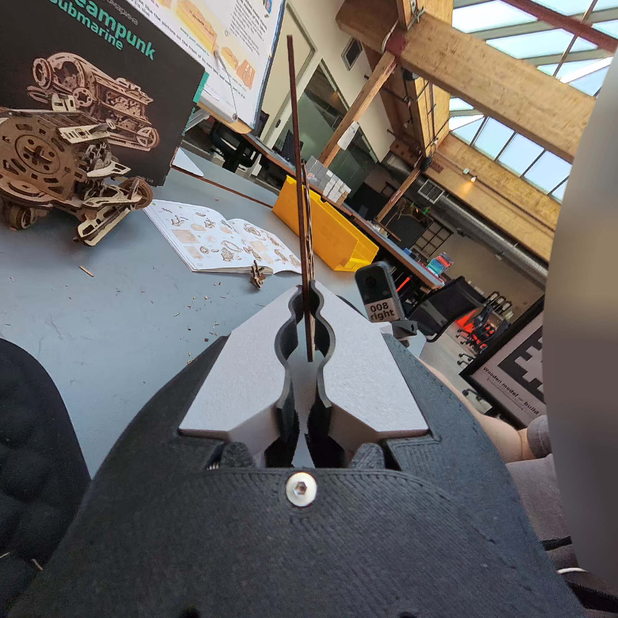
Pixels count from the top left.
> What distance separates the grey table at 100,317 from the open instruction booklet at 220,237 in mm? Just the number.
223
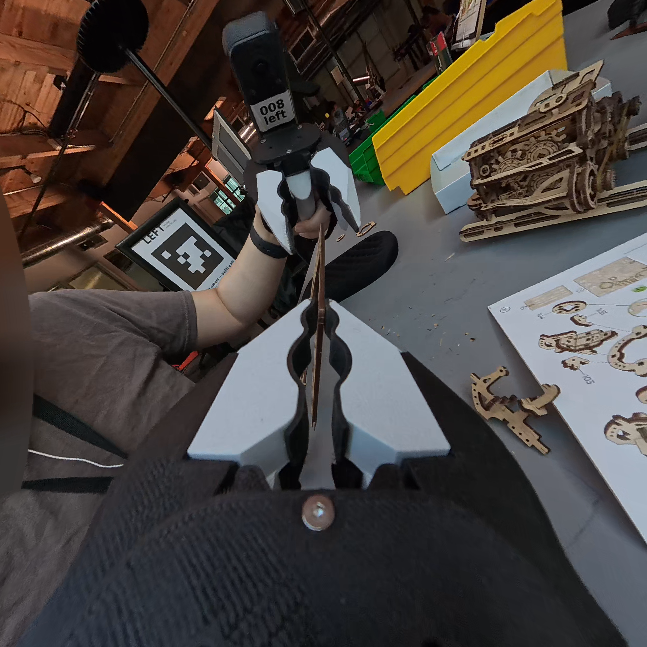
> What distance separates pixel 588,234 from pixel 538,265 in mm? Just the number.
36
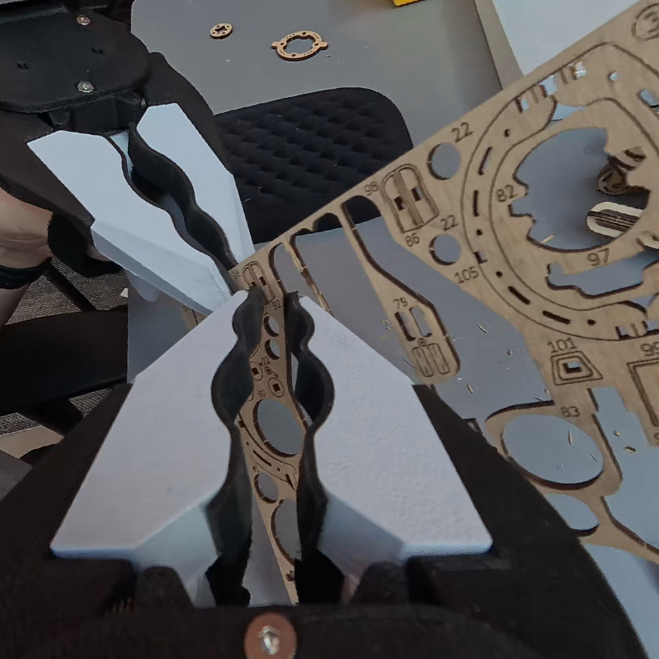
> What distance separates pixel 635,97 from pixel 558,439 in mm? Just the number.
183
